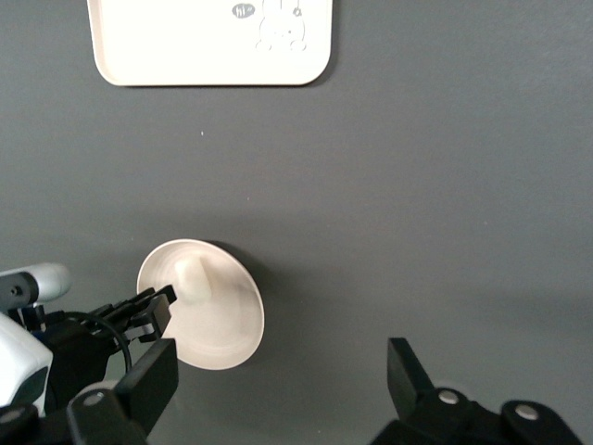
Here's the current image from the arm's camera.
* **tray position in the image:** 208,42
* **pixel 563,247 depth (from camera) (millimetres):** 381
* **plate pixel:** 218,330
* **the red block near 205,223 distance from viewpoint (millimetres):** can't see any red block
